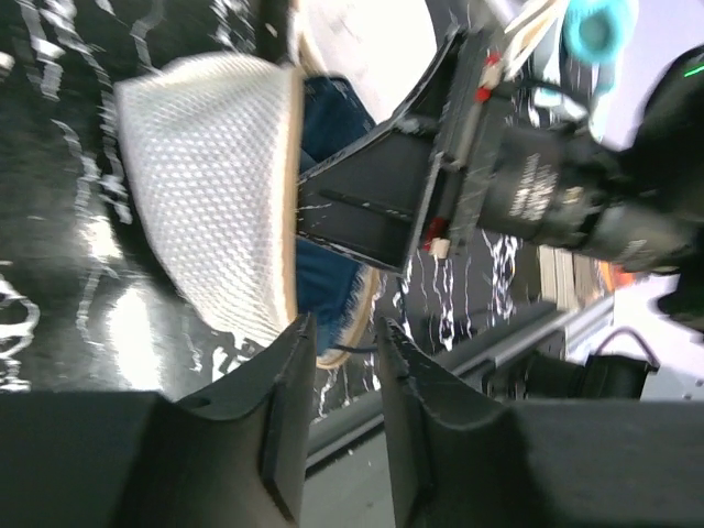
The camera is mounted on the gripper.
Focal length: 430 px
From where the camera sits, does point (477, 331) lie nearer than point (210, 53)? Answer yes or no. No
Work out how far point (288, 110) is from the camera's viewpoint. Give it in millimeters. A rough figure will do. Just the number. 210
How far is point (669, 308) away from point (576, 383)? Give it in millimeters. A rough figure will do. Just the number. 302
